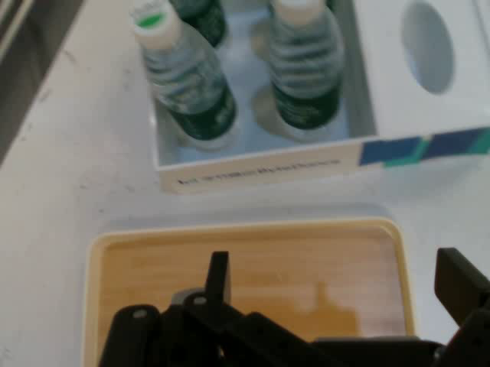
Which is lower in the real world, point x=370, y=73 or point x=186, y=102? Point x=370, y=73
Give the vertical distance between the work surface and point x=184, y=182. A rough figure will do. About 4cm
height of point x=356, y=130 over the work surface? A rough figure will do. About 2cm
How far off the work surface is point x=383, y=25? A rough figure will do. About 8cm
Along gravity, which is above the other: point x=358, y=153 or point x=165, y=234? Point x=358, y=153
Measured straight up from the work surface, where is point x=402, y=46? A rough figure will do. About 6cm
